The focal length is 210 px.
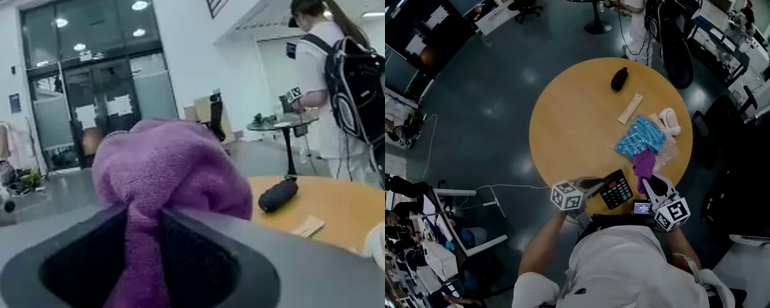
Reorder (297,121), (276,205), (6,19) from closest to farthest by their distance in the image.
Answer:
(276,205)
(297,121)
(6,19)

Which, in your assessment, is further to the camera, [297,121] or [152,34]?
[152,34]

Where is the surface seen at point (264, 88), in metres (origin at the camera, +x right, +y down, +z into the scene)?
(1.817, -1.525, 4.936)

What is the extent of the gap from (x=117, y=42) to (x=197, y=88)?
2191 mm

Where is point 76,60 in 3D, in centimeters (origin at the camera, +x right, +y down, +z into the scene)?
(-264.8, -207.3, 392.7)

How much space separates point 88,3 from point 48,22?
1.123 meters

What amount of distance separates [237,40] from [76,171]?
4.981m

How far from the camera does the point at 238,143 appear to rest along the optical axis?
4.731m

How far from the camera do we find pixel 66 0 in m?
3.496

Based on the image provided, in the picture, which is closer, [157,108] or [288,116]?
[288,116]

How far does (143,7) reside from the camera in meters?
4.048

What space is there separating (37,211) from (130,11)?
4.621 metres

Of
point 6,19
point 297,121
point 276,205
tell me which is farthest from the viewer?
point 6,19

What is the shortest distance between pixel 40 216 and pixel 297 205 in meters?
3.094

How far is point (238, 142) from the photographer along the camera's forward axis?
4.798 metres

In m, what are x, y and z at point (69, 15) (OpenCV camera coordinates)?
(-2.872, -3.230, 3.620)

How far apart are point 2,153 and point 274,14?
6.604 metres

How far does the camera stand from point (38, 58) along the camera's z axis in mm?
3655

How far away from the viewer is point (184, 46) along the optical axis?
4.296 metres

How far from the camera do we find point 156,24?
4193mm

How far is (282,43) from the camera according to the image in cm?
487.1

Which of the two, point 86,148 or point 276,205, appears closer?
point 276,205

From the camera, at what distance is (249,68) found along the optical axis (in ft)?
15.585
